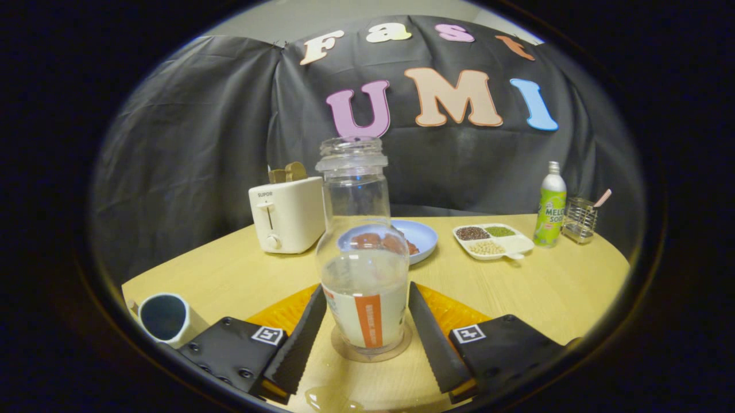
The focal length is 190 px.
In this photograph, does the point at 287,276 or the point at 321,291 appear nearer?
the point at 321,291

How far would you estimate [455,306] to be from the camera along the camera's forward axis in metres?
0.099

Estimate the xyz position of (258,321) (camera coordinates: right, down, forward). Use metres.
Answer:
(-0.065, 0.072, 0.076)

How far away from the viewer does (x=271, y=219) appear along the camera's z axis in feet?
1.102

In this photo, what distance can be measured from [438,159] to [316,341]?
672 mm

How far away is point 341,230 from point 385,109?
0.715 m

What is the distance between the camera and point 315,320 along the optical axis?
0.103 metres

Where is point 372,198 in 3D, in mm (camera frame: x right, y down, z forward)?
(1, -9, 97)

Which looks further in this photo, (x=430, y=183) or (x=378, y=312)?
(x=430, y=183)

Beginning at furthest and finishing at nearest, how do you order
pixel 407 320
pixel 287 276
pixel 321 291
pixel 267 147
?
1. pixel 267 147
2. pixel 287 276
3. pixel 407 320
4. pixel 321 291

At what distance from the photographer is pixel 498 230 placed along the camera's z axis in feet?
1.094

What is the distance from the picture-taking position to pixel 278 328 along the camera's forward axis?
74 millimetres

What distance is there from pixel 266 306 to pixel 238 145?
2.674 ft

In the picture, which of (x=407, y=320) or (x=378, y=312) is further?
(x=407, y=320)

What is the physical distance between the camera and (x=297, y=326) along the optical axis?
0.080 meters

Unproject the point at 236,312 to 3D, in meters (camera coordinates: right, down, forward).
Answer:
(-0.190, 0.159, 0.175)

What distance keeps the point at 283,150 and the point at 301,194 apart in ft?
2.138

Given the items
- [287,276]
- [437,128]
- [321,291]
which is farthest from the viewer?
[437,128]

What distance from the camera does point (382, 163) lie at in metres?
0.098

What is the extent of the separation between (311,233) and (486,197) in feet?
1.941

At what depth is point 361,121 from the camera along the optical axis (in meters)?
0.678

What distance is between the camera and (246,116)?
25.37 inches

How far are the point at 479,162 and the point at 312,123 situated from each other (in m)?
0.731
